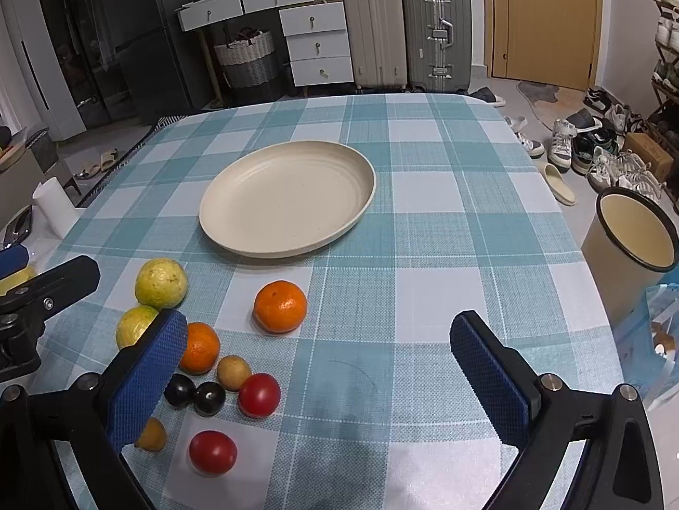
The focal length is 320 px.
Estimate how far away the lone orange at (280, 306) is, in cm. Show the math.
True size ≈ 4.2 cm
Opposite edges: (273, 334), (287, 281)
Size in the image = √((287 - 273)² + (334 - 281)²) = 55 px
Distance from the camera = focal length × true size / size in the image = 320 × 4.2 / 55 = 24.4 cm
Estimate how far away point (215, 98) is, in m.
1.954
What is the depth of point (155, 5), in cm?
135.1
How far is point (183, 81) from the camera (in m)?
1.712
